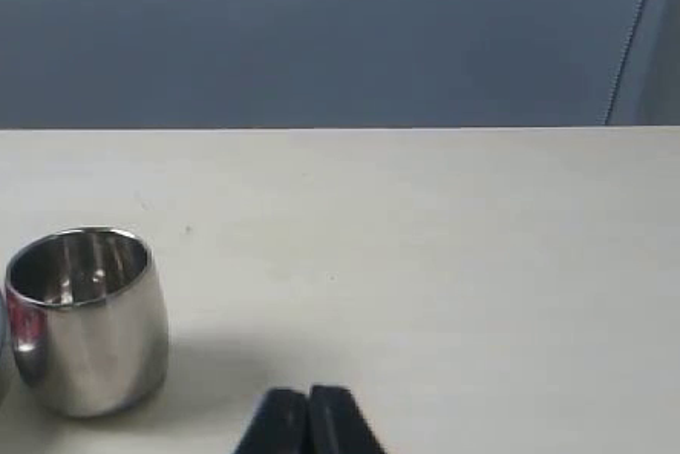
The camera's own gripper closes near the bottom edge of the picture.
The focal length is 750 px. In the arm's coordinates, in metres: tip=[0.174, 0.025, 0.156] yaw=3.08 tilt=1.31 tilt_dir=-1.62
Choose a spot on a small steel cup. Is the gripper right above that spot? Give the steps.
Small steel cup: pixel (88, 316)
Going straight down, the gripper lands: below the image
Offset right in the image ≈ -0.099 m
Offset up in the image ≈ 0.173 m
Image right, in the arm's axes = (cos(yaw), sin(yaw)) = (cos(3.08), sin(3.08)) = (-0.998, 0.062)
Image up, in the arm's axes = (-sin(yaw), cos(yaw)) = (-0.062, -0.998)
Move = offset right * image right + offset up * image up = -0.099 * (-0.998, 0.062) + 0.173 * (-0.062, -0.998) = (0.088, -0.179) m
Target = tip + move = (0.174, 0.025) + (0.088, -0.179) = (0.262, -0.154) m
Length of the move = sqrt(0.088^2 + (-0.179)^2) = 0.199 m
Lined up (within 0.02 m)? 0.199 >= 0.02, so no
